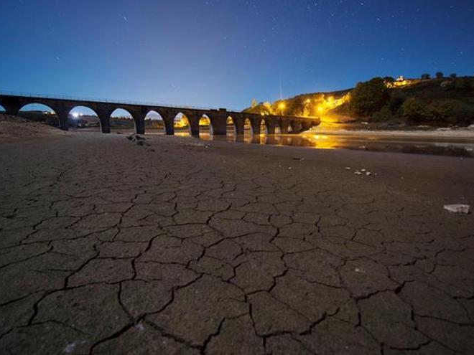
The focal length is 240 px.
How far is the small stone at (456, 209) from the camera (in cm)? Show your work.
Edges: (442, 207), (470, 209)
Actual size ≈ 36.6 cm
Apparent size = √((470 - 442)² + (209 - 207)²) = 28 px
Depth = focal length · actual size / apparent size = 240 · 36.6 / 28 = 313.7 cm
